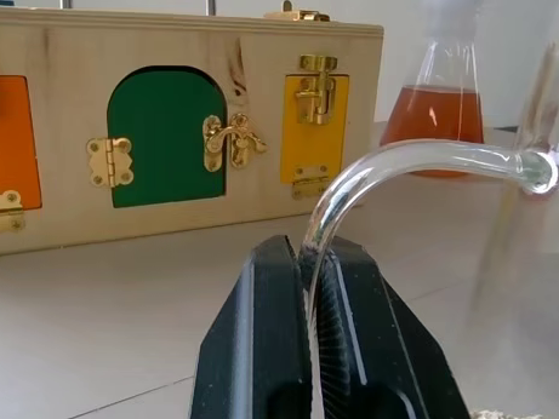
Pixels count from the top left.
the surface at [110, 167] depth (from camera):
26.1 cm
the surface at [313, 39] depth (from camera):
29.4 cm
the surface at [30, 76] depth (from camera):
22.8 cm
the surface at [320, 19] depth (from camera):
30.5 cm
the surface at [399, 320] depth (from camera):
7.0 cm
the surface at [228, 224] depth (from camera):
31.2 cm
